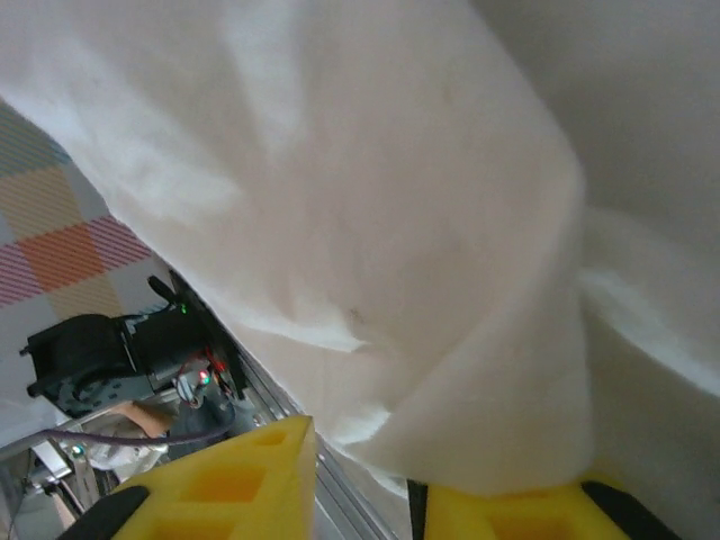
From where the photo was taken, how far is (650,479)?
3.05 inches

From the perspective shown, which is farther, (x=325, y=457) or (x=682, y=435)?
(x=325, y=457)

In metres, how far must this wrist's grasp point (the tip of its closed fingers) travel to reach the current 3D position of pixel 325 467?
0.203

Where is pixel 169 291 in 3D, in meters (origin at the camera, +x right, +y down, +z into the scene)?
(-0.215, 0.024, 0.510)

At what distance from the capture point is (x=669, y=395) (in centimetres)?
6.9

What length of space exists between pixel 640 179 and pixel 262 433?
74 mm

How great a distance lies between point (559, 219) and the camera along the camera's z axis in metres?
0.068

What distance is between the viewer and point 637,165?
6.1 centimetres

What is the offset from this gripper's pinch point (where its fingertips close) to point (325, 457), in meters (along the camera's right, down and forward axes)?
(-0.019, 0.077, 0.173)

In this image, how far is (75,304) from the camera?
681 millimetres

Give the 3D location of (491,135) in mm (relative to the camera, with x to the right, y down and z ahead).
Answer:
(22, -22, 73)

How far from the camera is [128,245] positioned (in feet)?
2.290

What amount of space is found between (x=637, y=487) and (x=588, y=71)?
7.3 cm

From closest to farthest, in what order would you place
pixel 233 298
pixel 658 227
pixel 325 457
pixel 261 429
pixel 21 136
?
pixel 658 227 → pixel 261 429 → pixel 233 298 → pixel 325 457 → pixel 21 136

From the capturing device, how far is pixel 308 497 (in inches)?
3.52

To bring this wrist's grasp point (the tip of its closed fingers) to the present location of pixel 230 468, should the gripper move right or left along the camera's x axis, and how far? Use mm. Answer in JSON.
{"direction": "left", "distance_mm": 22}

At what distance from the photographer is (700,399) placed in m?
0.065

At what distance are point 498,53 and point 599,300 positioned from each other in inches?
1.71

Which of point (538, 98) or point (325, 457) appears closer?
point (538, 98)

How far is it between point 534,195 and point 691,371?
35mm

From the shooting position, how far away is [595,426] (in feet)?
0.274

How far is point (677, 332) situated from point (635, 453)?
2.8 centimetres

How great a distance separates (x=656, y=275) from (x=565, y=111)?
0.028 metres

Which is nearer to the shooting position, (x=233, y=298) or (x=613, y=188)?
(x=613, y=188)

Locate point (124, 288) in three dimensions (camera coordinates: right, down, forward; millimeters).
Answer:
(-376, 28, 717)

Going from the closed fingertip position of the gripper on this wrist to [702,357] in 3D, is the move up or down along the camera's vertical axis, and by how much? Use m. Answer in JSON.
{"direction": "up", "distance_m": 0.023}

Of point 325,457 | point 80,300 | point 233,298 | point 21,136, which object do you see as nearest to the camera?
point 233,298
